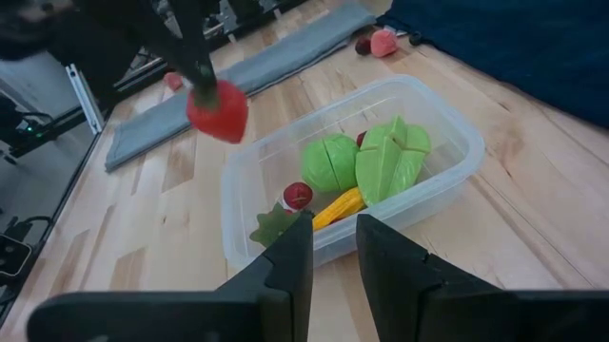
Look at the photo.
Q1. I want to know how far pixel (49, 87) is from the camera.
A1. about 3.223m

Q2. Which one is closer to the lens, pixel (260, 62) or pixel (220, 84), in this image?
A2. pixel (220, 84)

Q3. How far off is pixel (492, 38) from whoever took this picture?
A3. about 0.311m

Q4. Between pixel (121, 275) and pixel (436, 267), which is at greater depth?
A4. pixel (121, 275)

